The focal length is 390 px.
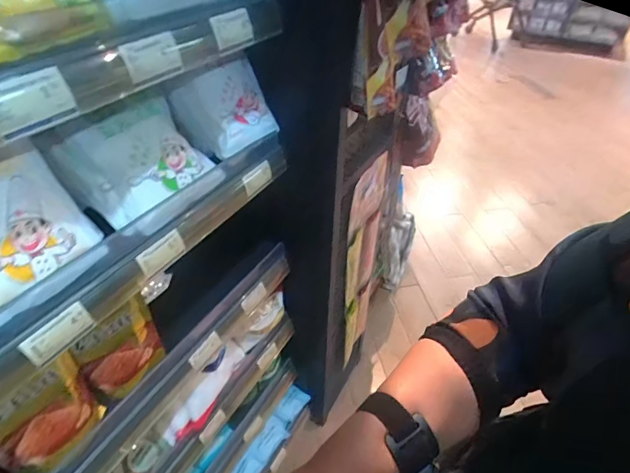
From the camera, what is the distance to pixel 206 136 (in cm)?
60.5

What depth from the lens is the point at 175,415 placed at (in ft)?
2.38

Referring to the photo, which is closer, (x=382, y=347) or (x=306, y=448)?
(x=306, y=448)

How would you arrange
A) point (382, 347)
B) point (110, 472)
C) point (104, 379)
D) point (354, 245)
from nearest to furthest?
point (104, 379) < point (110, 472) < point (354, 245) < point (382, 347)

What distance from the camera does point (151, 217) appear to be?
0.50m

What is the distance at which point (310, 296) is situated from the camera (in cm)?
108.5

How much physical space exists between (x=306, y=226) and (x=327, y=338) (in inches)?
14.13

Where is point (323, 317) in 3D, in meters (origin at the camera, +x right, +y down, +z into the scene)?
(0.024, 0.230, 1.127)

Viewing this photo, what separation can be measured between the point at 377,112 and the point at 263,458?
0.94m

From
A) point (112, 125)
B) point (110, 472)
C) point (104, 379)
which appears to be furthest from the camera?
point (110, 472)

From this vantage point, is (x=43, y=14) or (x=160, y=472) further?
(x=160, y=472)

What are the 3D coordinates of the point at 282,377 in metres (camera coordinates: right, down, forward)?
(-0.091, 0.401, 1.122)

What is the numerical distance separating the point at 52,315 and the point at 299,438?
1.09 metres

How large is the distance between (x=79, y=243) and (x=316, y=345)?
2.750 feet

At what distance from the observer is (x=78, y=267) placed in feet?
1.45

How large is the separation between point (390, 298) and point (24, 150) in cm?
150.7

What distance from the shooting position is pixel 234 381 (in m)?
0.85

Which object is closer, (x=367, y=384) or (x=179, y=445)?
(x=179, y=445)

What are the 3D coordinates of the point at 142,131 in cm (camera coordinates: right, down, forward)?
(-22.2, -13.6, 50.7)

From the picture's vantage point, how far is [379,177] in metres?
0.93

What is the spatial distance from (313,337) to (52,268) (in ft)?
2.75

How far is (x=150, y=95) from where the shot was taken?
1.774ft

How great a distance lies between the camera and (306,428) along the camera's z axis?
4.353 ft
